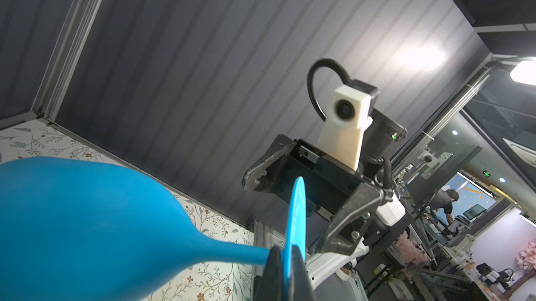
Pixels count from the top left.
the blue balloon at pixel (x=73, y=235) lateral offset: 8.7 cm left
